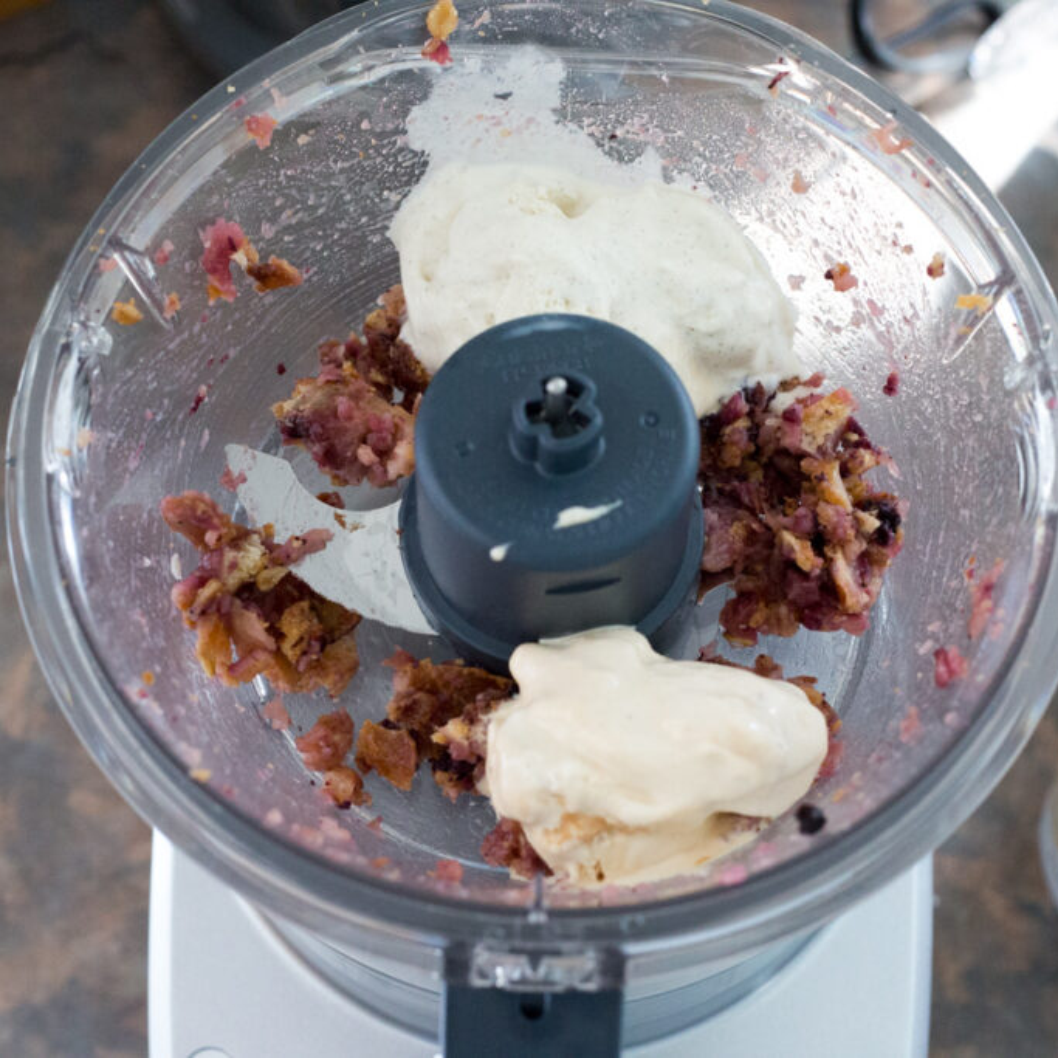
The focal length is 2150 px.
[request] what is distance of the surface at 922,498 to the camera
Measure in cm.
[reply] 49.1 centimetres from the camera.
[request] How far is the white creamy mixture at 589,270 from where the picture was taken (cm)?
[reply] Close to 46.7 centimetres.
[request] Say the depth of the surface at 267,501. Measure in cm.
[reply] I'd estimate 49.5 centimetres.
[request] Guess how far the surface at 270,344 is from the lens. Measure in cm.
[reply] Maybe 50.4 centimetres.
